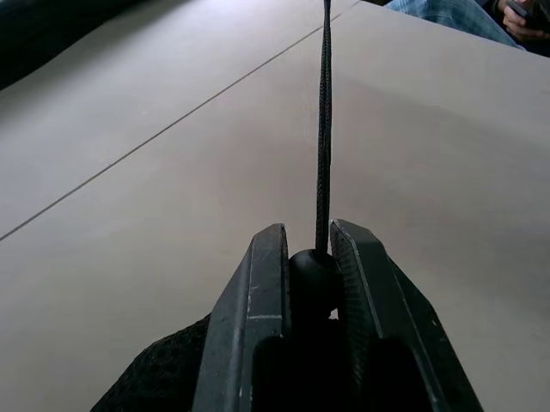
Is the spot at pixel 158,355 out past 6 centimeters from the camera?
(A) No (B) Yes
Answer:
B
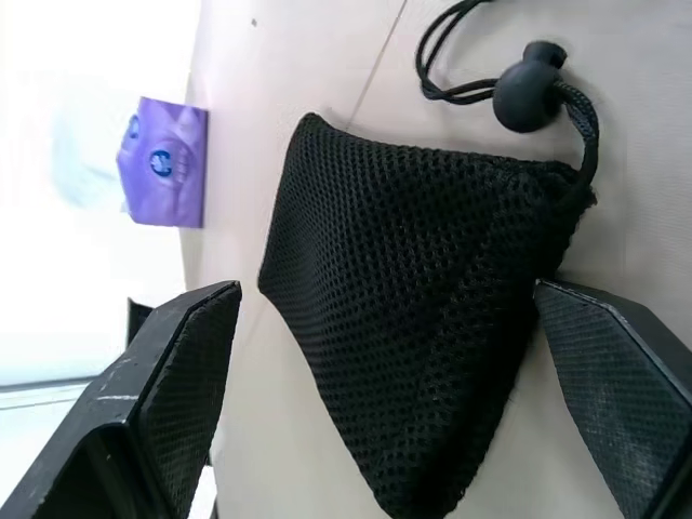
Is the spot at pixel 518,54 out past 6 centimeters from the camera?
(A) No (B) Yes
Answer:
B
